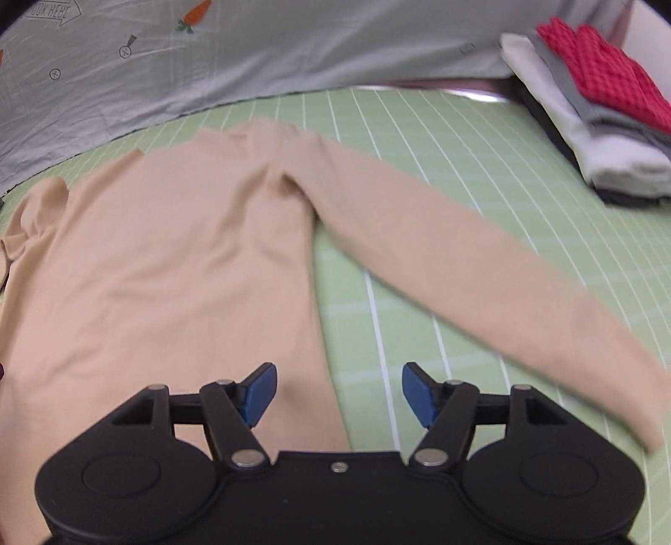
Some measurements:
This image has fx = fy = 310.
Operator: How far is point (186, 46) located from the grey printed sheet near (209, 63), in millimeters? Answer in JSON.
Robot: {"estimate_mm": 52}
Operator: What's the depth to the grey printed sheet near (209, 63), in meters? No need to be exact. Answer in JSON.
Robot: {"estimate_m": 0.37}
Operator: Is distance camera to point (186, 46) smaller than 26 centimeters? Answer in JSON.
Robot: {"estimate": false}
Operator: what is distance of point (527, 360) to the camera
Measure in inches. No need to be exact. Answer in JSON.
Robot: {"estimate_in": 7}
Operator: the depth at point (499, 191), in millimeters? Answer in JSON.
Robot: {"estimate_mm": 275}
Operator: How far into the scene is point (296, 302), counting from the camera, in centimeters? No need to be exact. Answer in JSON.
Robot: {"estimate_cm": 20}
